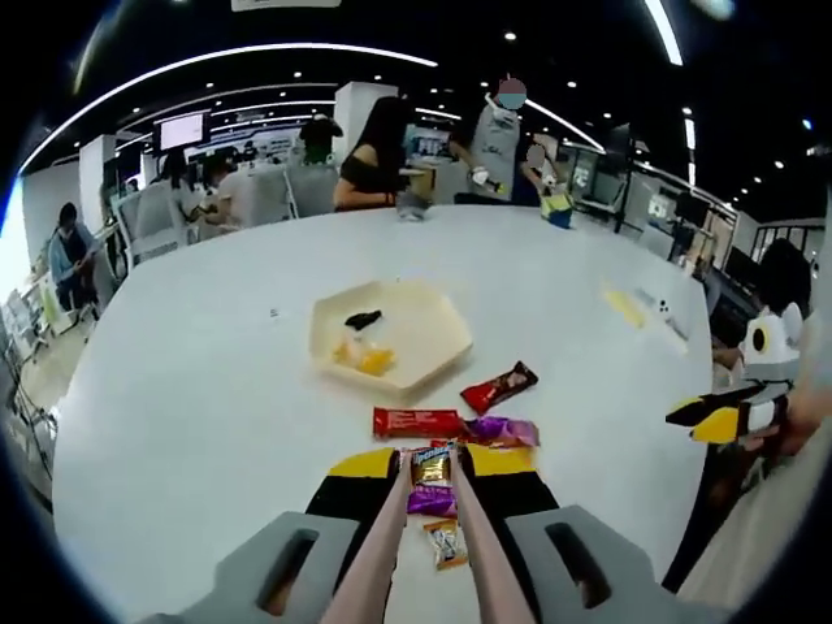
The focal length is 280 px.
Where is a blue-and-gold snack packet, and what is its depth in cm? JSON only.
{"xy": [434, 460], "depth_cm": 10.3}
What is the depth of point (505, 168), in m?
1.288
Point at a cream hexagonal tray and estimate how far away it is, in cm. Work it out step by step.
Location: (414, 367)
Edges: (308, 338), (471, 338)
Span in pixels = 471 - 308 = 163 px
Real span ≈ 19.7 cm
Depth = focal length * real span / span in pixels = 280 * 19.7 / 163 = 33.8 cm
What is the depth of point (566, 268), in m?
0.674
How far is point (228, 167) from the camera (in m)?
1.296
